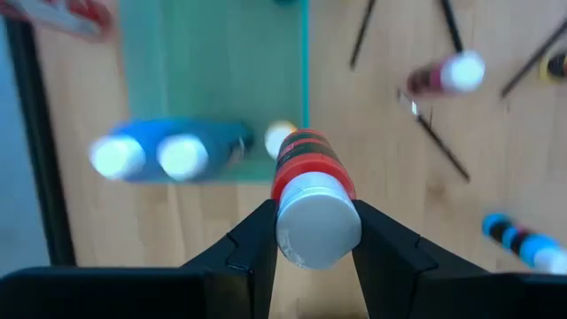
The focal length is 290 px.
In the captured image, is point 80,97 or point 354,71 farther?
point 80,97

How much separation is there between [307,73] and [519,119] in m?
0.253

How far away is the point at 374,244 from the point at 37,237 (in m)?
0.472

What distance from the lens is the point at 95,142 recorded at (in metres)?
0.368

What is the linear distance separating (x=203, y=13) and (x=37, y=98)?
0.763 feet

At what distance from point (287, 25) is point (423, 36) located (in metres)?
0.156

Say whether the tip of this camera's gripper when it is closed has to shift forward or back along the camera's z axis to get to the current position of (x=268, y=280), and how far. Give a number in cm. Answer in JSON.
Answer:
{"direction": "back", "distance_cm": 2.6}

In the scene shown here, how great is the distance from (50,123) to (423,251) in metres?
0.456

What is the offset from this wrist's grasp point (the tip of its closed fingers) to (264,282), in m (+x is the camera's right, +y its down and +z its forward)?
(-0.016, 0.012, -0.035)

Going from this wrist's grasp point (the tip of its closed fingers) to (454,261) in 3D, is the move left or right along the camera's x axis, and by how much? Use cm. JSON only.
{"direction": "right", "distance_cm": 2.6}

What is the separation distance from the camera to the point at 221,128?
0.269m

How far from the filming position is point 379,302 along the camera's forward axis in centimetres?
7.7

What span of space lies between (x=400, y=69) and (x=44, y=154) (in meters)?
0.451

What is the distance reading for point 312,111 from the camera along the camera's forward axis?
34.5 cm

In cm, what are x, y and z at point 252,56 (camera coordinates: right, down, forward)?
(-4.0, -12.6, 33.9)

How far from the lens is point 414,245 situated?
2.73 inches

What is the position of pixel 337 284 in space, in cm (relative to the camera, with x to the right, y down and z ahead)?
(6.8, 16.3, 38.1)

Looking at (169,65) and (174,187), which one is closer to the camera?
(169,65)

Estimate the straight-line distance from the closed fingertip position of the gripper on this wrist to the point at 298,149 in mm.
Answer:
37

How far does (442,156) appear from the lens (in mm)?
344

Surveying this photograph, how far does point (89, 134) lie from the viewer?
0.367 meters

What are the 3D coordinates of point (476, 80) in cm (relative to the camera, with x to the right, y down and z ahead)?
(15.8, -6.8, 23.6)

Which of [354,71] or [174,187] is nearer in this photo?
[354,71]

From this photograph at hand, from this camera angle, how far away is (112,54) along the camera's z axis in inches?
13.72

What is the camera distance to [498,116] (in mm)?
333
